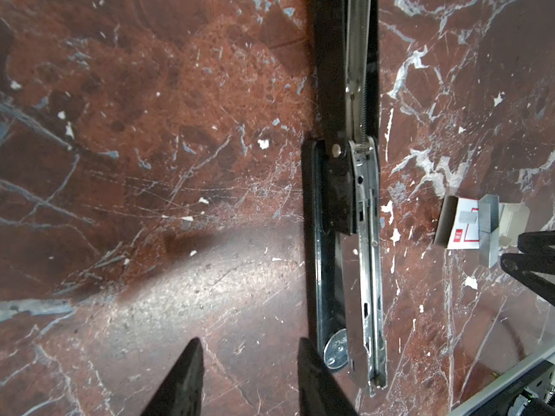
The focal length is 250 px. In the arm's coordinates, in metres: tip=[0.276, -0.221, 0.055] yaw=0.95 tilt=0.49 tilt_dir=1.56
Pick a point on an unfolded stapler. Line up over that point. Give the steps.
Unfolded stapler: at (362, 236)
Where the gripper would land: (211, 294)
Gap right in the picture: about 0.076 m
Gap up in the picture: about 0.030 m
Picture right, in the arm's axes = (cos(yaw), sin(yaw)) = (cos(0.95), sin(0.95)) = (0.582, 0.813)
Picture up, in the arm's axes = (-sin(yaw), cos(yaw)) = (-0.813, 0.582)
Move = gap right * picture right + gap up * picture up = 0.076 * (0.582, 0.813) + 0.030 * (-0.813, 0.582) = (0.020, 0.079) m
Target = tip + move = (0.276, -0.221) + (0.020, 0.079) = (0.296, -0.142) m
Length of the move = sqrt(0.020^2 + 0.079^2) = 0.081 m
Lined up before moving (within 0.02 m)? 0.081 >= 0.02, so no
